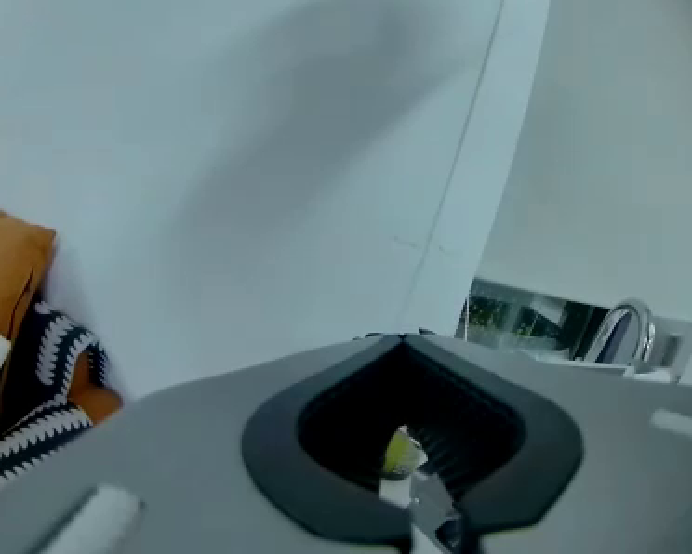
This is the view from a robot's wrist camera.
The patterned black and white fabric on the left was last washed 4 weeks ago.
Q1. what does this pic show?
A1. A tilted indoor view of a dark hollow piece on a grey surface, with a pale wall, some cushions and a curved metal fixture behind.

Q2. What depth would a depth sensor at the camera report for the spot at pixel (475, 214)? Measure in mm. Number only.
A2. 388

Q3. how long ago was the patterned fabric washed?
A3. 4 weeks ago

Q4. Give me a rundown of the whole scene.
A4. A grey surface fills the lower part of the view, with a dark, roughly diamond-shaped hollow piece in the middle and a small yellow-green and white item showing inside it. Behind it is a pale wall with a soft shadow, with patterned and orange-brown fabric on the left. On the right there's a curved shiny metal fixture near a dark, reflective strip.

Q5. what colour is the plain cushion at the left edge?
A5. orange-brown

